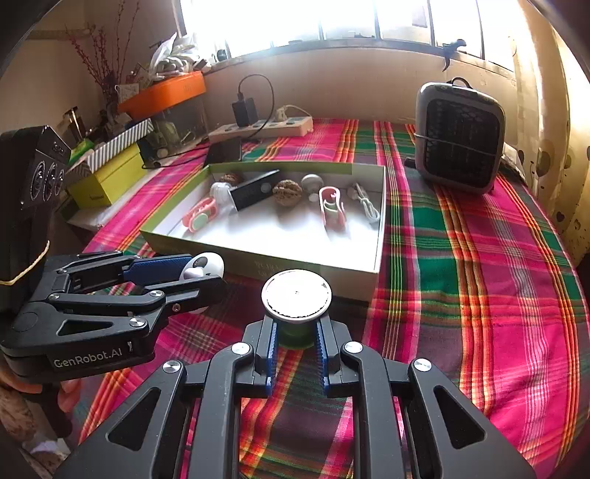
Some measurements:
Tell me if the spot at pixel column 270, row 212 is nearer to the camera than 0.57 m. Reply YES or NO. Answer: YES
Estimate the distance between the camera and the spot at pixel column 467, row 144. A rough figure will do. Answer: 0.18 m
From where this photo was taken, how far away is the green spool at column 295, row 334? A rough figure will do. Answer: 0.11 m
